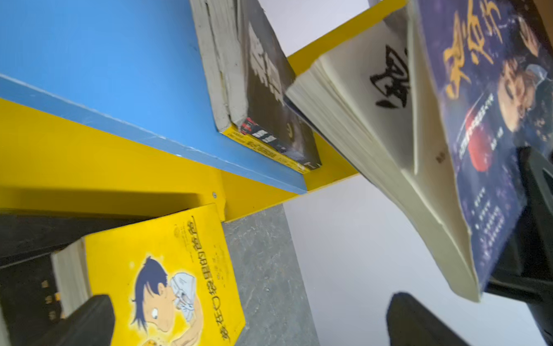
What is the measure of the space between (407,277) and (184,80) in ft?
2.048

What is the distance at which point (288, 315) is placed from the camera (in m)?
0.538

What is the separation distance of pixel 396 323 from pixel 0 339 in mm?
166

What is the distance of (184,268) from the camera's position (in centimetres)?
25.8

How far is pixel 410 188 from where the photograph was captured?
0.145 m

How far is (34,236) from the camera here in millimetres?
194

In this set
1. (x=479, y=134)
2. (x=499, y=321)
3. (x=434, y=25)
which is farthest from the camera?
(x=499, y=321)

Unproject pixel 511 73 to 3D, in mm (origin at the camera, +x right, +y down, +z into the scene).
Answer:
(146, -59, 190)

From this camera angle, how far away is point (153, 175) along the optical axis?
1.046 feet

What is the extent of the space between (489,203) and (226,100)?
0.547ft

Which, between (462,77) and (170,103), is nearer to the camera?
(462,77)

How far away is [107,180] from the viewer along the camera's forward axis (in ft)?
0.852

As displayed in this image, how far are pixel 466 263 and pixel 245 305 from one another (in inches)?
13.24

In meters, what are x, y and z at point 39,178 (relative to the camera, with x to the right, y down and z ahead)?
(-0.191, 0.005, 0.203)

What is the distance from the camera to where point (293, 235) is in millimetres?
707

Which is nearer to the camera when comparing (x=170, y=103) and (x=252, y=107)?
(x=170, y=103)

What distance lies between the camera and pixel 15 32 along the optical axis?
91 millimetres

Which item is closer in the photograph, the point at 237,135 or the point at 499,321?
the point at 237,135

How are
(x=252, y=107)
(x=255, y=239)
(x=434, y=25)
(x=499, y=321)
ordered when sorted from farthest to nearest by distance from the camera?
(x=499, y=321)
(x=255, y=239)
(x=252, y=107)
(x=434, y=25)

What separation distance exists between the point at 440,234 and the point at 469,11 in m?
0.114

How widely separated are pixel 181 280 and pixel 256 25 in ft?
0.741

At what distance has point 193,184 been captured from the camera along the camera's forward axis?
1.263 feet

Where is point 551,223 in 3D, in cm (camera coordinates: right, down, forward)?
(15.1, 2.5, 17.6)
